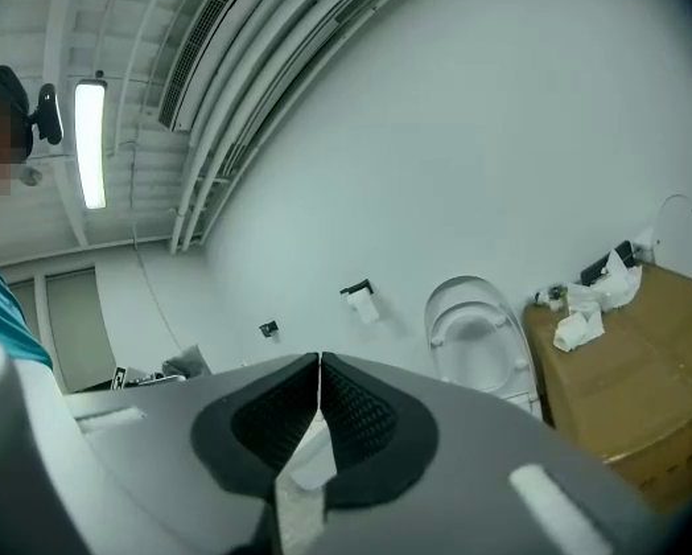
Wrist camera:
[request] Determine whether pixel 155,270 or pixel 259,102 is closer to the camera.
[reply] pixel 259,102
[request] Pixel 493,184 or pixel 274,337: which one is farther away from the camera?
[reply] pixel 274,337
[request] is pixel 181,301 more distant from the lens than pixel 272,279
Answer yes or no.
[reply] Yes.
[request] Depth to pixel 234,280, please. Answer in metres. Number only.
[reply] 2.13
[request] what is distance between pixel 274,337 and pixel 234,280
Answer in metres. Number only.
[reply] 0.84
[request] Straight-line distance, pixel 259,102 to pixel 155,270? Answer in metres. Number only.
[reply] 2.55
